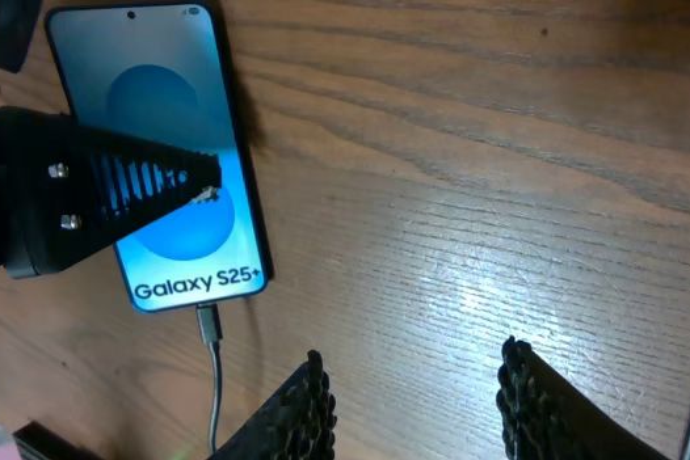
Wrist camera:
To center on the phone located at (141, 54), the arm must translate left.
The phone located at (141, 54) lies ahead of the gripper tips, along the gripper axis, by 15.2 centimeters.
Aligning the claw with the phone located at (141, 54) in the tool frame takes 12.8 centimeters left and 6.5 centimeters up.
